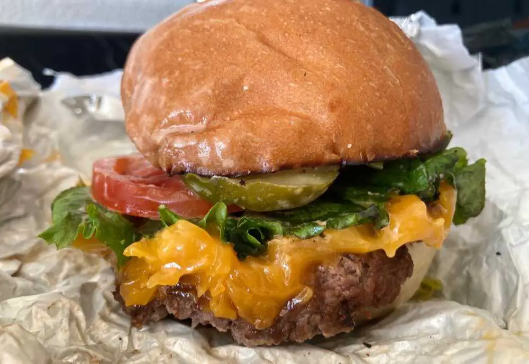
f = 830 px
If the melted cheddar cheese seen at x=276, y=268 and the pickle slice seen at x=265, y=188 were placed side by side, the bigger would be the melted cheddar cheese.
At its longest, the green lettuce seen at x=299, y=221 measures roughly fourteen centimetres.
